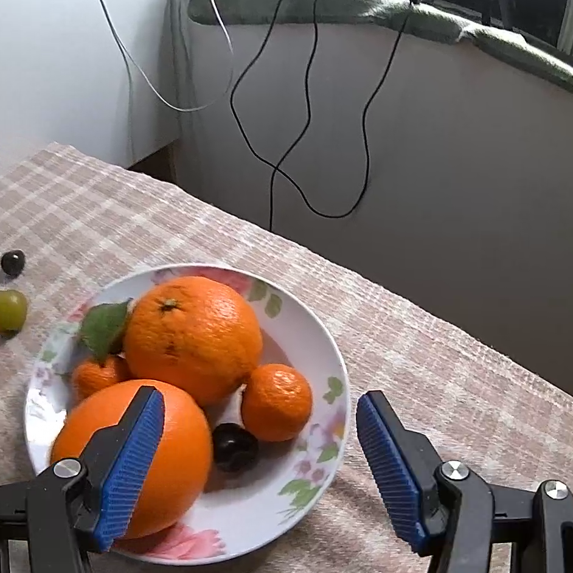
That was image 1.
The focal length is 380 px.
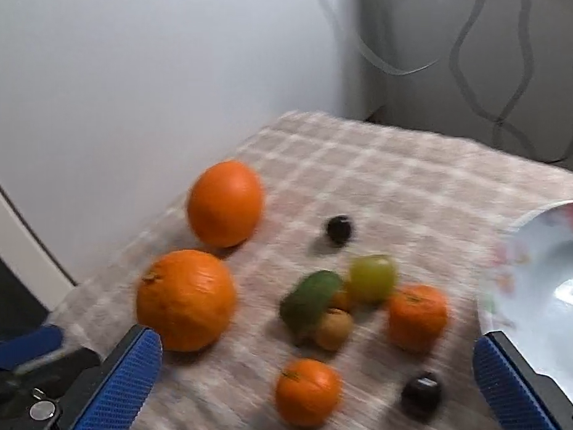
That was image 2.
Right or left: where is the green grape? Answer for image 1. Left.
